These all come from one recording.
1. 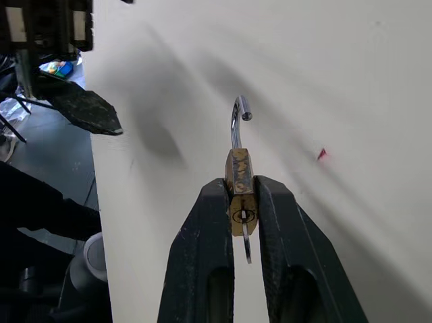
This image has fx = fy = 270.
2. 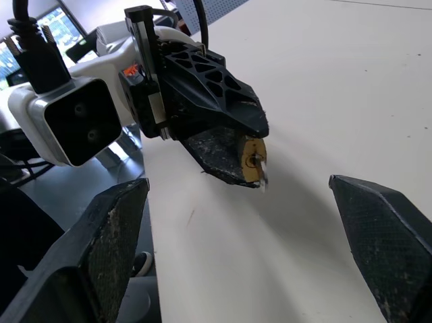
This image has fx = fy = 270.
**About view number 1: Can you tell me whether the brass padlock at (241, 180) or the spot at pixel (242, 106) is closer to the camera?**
The brass padlock at (241, 180).

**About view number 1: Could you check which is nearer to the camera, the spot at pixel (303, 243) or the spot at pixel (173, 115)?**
The spot at pixel (303, 243).

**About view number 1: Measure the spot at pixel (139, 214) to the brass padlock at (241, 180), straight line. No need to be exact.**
Roughly 0.12 m.

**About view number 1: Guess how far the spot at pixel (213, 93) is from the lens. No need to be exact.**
Roughly 0.21 m.

